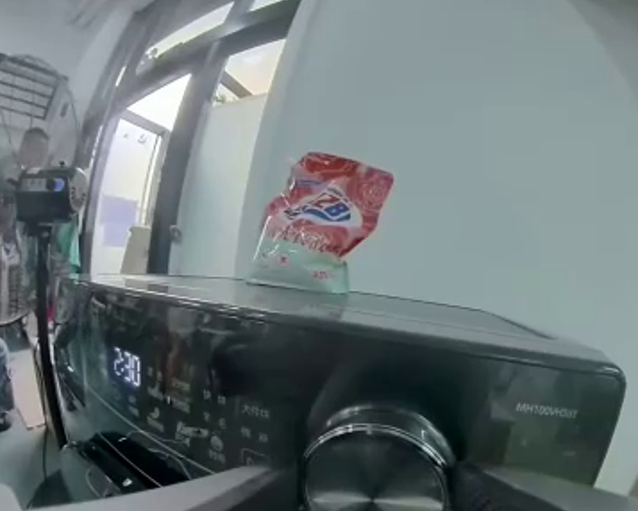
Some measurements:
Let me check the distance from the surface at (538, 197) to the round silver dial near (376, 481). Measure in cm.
The distance is about 96.0 cm.
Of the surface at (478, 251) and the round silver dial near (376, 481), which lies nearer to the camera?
I'd say the round silver dial near (376, 481).
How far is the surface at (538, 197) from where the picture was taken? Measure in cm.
Around 70.0 cm.
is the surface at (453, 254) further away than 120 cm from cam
No
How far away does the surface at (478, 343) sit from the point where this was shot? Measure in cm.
Looks like 9.3 cm.
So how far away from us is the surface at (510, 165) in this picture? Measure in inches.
Somewhere near 29.7 in.
